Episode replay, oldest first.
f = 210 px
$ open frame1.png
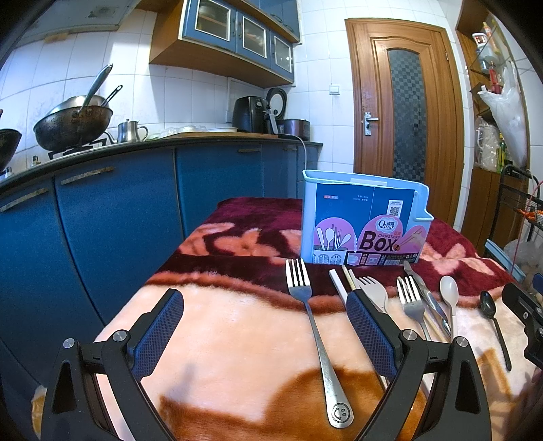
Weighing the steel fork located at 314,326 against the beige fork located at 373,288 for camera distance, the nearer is the steel fork.
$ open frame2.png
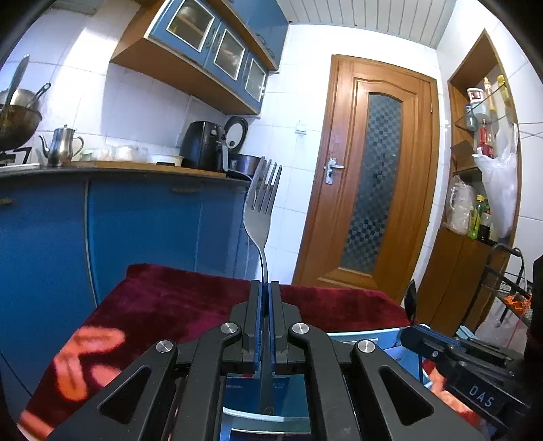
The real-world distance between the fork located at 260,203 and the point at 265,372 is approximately 0.097 m.
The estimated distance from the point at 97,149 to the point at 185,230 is 0.508 m.
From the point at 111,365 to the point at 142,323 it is 0.086 m.
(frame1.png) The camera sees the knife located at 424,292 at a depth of 0.180 m.
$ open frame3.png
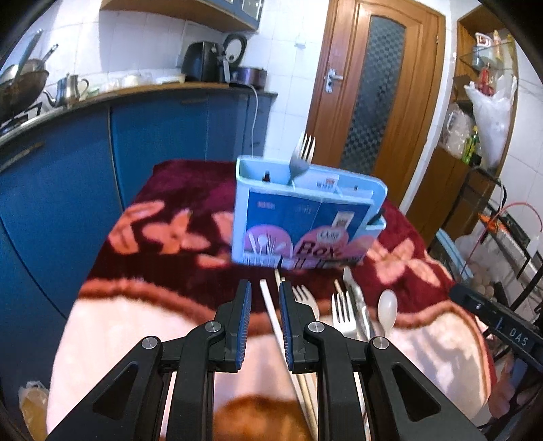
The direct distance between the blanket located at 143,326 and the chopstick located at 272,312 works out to 0.129 m.
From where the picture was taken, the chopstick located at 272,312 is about 0.194 m away.
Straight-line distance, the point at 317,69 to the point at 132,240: 1.486 m.
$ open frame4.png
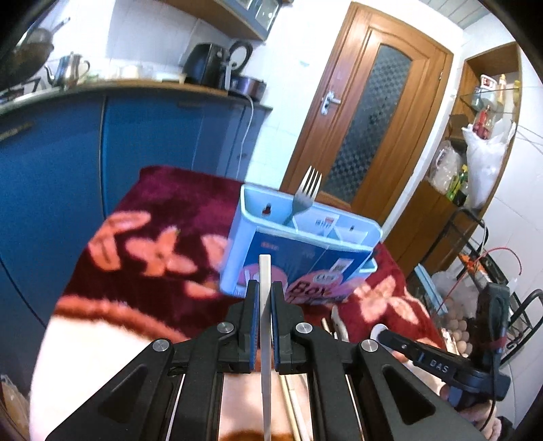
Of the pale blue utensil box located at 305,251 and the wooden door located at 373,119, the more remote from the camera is the wooden door.
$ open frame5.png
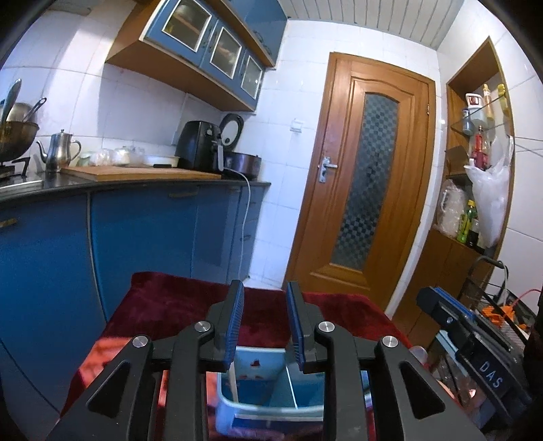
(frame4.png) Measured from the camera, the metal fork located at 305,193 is 0.231 m away.
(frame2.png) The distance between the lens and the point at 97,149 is 0.569 m.
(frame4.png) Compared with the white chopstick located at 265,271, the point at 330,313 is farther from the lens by 0.131 m.
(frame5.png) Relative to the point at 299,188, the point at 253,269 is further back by 0.242 m.
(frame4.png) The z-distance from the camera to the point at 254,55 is 1.156 m.
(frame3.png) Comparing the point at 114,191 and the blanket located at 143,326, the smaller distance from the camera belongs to the blanket located at 143,326.
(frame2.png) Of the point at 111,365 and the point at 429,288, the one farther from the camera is the point at 429,288.
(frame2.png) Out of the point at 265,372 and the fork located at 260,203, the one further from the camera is the fork located at 260,203.
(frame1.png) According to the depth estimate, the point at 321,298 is 0.196 m from the camera.
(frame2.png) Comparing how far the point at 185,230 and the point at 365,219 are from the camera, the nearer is the point at 185,230.
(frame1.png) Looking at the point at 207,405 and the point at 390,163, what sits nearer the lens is the point at 207,405.
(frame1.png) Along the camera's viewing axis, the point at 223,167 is 0.758 m out.
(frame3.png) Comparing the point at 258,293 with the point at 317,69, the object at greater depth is the point at 317,69.
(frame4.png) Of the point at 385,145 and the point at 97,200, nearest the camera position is the point at 97,200.
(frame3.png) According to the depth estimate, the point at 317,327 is 0.076 m from the camera.
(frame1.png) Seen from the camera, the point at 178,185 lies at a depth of 0.614 m.
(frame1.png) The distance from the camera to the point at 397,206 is 0.209 m.
